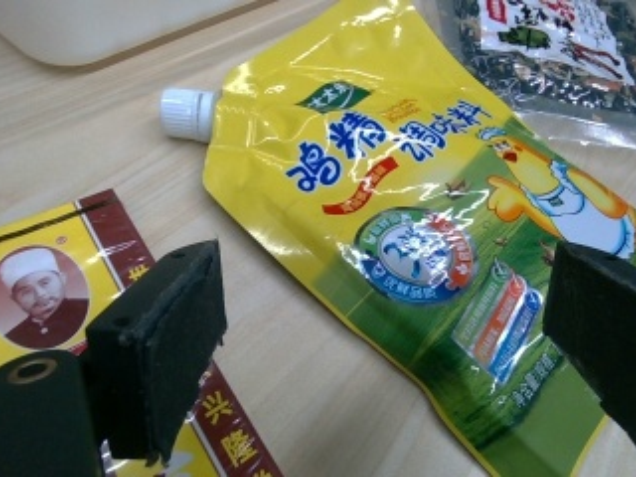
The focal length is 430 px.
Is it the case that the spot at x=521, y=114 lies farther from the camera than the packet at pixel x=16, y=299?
Yes
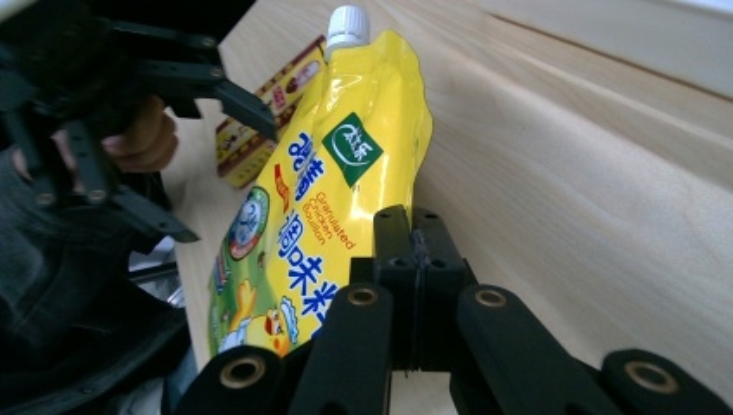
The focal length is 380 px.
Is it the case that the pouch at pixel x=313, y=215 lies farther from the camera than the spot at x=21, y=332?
No
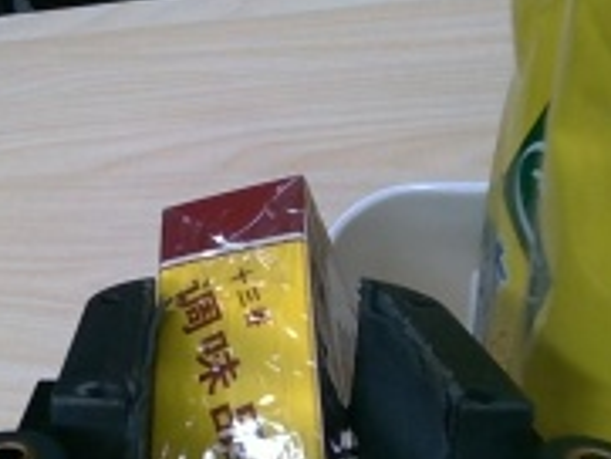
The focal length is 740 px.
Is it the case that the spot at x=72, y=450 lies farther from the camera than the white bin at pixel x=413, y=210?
No
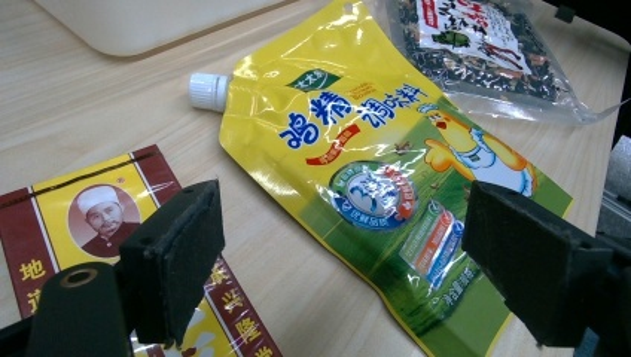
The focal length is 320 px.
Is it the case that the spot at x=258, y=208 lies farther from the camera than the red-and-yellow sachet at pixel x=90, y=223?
Yes
